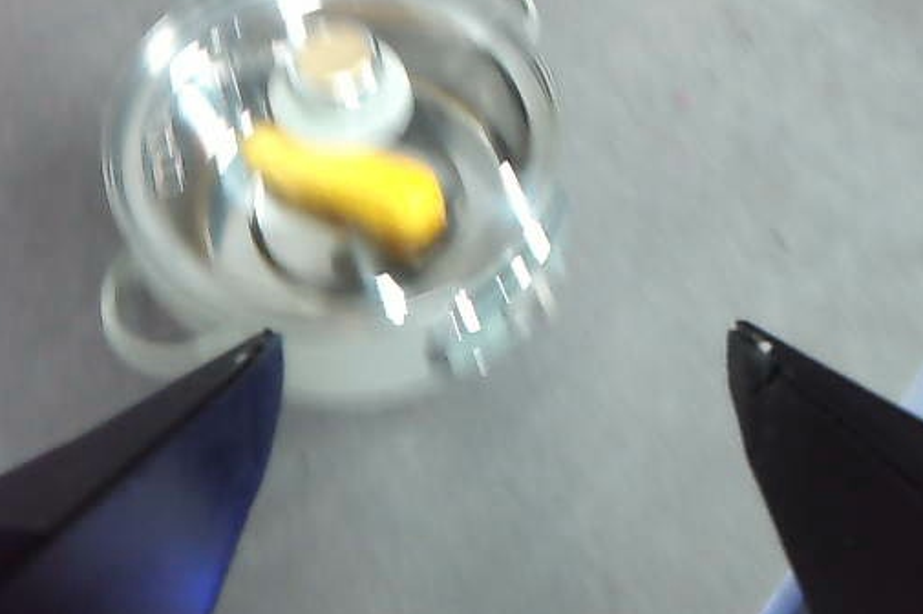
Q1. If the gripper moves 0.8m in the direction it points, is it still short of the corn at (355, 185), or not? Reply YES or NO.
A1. NO.

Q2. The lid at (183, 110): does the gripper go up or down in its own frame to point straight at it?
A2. Down.

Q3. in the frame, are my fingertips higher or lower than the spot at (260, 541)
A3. Higher.

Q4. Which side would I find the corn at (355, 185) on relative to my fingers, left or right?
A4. Left.

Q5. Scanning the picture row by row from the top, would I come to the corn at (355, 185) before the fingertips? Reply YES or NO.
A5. YES.

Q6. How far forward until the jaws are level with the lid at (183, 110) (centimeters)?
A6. 32.8cm.

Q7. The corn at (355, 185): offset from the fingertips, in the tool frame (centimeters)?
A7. Left: 8.8cm / down: 9.9cm / forward: 34.2cm.

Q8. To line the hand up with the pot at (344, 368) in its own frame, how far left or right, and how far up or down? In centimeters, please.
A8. Left: 8.4cm / down: 17.0cm.

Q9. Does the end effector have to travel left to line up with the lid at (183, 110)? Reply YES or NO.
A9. YES.

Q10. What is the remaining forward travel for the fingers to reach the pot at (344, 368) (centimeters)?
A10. 26.0cm.

